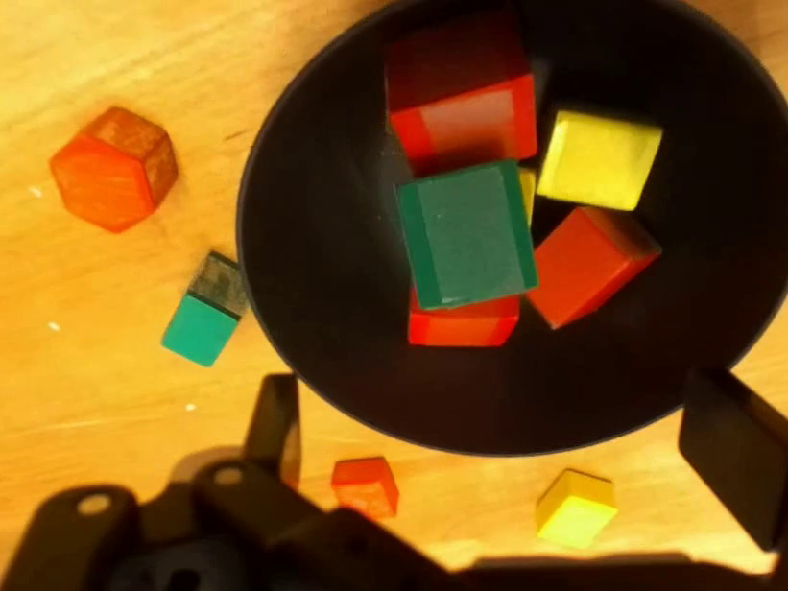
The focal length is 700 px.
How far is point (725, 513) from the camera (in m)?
0.373
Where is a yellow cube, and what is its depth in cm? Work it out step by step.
Position in the image: (603, 147)
Edge pixels: (590, 204), (608, 118)
Apparent size = √((608 - 590)² + (204 - 118)²) = 88 px
Real size ≈ 2.8 cm
Depth = focal length × real size / apparent size = 700 × 2.8 / 88 = 22.3 cm
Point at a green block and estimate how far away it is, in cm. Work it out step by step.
Position in the image: (463, 207)
Edge pixels: (455, 171), (482, 300)
Apparent size = √((482 - 455)² + (300 - 171)²) = 132 px
Real size ≈ 3.8 cm
Depth = focal length × real size / apparent size = 700 × 3.8 / 132 = 20.2 cm
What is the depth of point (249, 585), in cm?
10.8
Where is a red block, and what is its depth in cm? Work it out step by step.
Position in the image: (458, 73)
Edge pixels: (387, 106), (533, 80)
Apparent size = √((533 - 387)² + (106 - 80)²) = 148 px
Real size ≈ 4.0 cm
Depth = focal length × real size / apparent size = 700 × 4.0 / 148 = 18.9 cm
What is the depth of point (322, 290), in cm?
25.9
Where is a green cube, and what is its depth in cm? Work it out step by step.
Position in the image: (211, 310)
Edge pixels: (184, 296), (236, 325)
Apparent size = √((236 - 184)² + (325 - 296)²) = 60 px
Real size ≈ 2.3 cm
Depth = focal length × real size / apparent size = 700 × 2.3 / 60 = 26.8 cm
